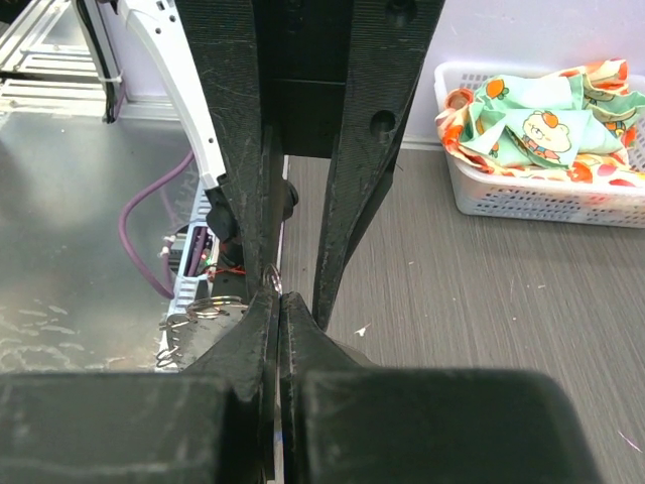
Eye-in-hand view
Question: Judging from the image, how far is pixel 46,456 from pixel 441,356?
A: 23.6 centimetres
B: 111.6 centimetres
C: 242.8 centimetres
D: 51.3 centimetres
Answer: D

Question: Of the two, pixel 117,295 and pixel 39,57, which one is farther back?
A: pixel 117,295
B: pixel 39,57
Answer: B

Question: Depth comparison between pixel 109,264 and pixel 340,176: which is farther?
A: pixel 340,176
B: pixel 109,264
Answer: B

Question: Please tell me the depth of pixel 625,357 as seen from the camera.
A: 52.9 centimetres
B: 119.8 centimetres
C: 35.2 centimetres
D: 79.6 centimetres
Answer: A

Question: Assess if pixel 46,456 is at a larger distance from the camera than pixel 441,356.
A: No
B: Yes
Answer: A

